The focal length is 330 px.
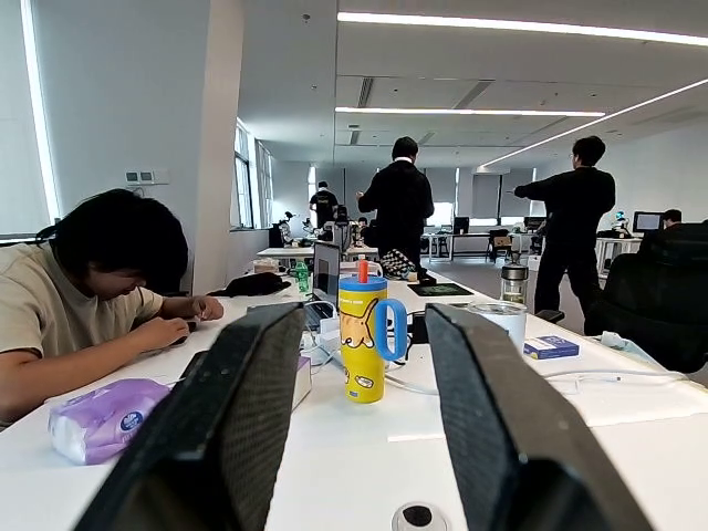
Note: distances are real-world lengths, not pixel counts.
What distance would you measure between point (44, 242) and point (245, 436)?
0.974 metres

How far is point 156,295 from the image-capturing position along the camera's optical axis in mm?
1065

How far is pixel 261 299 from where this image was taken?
1309 millimetres

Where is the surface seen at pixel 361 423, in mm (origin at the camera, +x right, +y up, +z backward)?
(0, -203, -507)

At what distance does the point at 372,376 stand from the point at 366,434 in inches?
3.90

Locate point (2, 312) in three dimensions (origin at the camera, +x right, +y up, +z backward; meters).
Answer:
(-0.653, -0.042, -0.602)

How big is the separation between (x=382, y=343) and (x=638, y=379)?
1.659ft

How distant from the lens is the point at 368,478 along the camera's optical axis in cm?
39.4

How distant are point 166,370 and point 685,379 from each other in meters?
1.011

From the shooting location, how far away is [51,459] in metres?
0.429

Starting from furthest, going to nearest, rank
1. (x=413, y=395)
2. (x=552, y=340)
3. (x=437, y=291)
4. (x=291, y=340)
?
(x=437, y=291)
(x=552, y=340)
(x=413, y=395)
(x=291, y=340)

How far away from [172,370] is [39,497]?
339 mm

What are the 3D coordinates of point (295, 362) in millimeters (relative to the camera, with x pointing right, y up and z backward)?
(-18, -20, -91)

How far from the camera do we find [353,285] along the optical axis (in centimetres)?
52.6

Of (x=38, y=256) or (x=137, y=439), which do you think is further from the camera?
(x=38, y=256)

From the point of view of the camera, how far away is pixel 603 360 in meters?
0.718

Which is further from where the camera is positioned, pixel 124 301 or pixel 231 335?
pixel 124 301

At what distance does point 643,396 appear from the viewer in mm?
571

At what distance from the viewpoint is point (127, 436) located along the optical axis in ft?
1.480

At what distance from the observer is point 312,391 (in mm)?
610

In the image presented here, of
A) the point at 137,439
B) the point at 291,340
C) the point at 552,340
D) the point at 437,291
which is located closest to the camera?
the point at 137,439

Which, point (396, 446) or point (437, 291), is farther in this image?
point (437, 291)

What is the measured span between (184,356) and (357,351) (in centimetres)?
46.2
